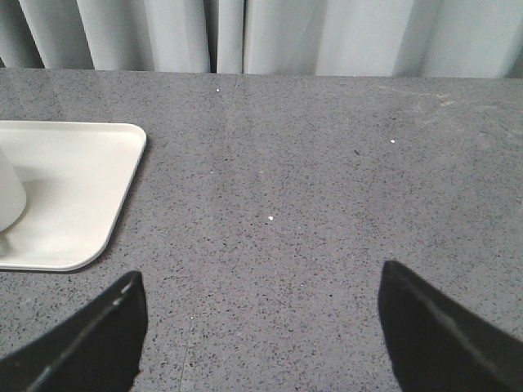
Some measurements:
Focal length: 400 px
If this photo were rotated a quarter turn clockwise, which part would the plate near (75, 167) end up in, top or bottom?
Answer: top
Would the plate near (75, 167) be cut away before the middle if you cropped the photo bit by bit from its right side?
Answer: no
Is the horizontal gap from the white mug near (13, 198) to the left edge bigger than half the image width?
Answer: no
